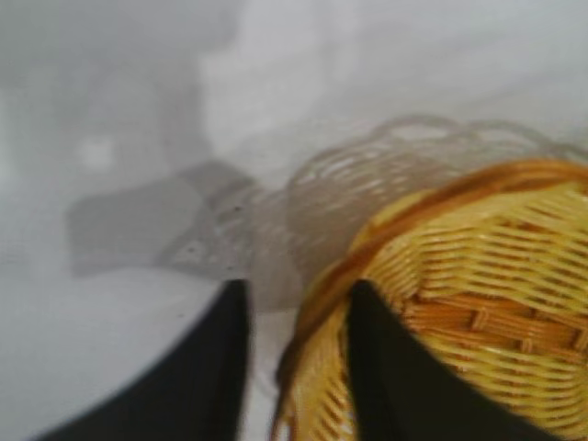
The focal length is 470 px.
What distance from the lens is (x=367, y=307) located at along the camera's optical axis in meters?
0.104

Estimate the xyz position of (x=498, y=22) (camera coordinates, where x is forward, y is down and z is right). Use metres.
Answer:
(0.149, -0.058, 0.062)

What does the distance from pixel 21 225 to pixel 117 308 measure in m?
0.036

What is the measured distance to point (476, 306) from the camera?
0.519ft

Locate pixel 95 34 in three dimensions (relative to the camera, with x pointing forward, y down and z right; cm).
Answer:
(12.3, -4.5, -5.3)

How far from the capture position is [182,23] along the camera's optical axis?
0.417 ft

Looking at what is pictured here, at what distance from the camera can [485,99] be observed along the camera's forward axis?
0.155 meters

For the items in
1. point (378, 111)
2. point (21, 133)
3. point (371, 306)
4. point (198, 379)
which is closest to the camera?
point (198, 379)

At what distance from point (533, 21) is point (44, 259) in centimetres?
16.5

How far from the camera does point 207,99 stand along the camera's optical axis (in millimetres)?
134

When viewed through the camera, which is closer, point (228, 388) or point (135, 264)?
point (228, 388)

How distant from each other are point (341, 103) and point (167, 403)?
3.97 inches

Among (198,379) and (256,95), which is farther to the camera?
(256,95)

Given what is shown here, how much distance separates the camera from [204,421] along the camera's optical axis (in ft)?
0.225

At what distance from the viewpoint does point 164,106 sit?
0.132 m

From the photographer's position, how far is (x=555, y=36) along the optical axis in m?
0.155

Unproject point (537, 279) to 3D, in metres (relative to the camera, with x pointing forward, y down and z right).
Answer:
(0.162, 0.024, 0.080)

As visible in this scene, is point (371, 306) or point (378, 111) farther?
point (378, 111)

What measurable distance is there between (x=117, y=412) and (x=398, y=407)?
41 mm

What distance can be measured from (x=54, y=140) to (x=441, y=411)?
115mm

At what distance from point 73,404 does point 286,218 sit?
89 millimetres

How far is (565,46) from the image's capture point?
15.7cm

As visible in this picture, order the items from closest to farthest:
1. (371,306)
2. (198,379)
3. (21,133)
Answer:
(198,379) → (371,306) → (21,133)
